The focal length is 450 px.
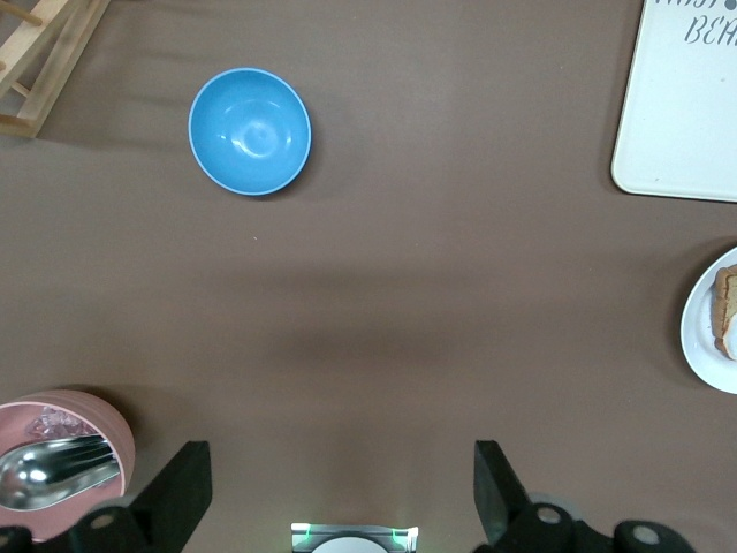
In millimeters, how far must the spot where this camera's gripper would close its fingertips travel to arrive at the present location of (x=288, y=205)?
435

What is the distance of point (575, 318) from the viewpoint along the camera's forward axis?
60.5 cm

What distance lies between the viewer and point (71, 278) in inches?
22.57

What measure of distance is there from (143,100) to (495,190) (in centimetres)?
44.0

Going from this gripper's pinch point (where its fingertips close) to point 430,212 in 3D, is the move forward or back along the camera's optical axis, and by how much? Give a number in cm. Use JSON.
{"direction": "forward", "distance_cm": 40.1}

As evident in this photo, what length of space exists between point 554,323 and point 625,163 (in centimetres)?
22.2

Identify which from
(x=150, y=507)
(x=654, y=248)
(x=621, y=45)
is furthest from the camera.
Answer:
(x=654, y=248)

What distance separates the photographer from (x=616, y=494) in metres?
0.676

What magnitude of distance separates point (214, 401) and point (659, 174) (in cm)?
65.9

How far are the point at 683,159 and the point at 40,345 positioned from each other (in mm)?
870

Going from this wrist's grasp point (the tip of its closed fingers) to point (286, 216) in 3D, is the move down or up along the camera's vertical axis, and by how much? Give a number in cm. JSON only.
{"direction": "up", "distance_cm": 14.5}

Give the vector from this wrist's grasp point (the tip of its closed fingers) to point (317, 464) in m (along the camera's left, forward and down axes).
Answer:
(0.070, 0.485, 0.205)

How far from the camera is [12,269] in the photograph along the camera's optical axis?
0.568 metres

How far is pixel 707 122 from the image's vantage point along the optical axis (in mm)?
544

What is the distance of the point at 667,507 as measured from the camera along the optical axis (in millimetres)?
684

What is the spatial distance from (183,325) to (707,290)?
69.3 centimetres

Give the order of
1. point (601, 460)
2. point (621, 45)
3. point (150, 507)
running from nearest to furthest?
1. point (150, 507)
2. point (621, 45)
3. point (601, 460)

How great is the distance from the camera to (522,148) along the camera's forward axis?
0.549 metres

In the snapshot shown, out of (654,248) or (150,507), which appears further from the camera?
(654,248)

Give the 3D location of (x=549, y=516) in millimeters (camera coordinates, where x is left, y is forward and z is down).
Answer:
(-41, 102, 54)

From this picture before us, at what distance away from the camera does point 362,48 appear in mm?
517

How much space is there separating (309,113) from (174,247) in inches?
9.41

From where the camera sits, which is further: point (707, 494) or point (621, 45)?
point (707, 494)

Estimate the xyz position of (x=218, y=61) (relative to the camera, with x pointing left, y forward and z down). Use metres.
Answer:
(0.180, 0.516, -0.256)

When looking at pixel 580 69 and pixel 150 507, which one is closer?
pixel 150 507

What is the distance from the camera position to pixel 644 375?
629mm

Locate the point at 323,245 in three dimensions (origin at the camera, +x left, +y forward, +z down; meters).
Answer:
(0.063, 0.572, -0.045)
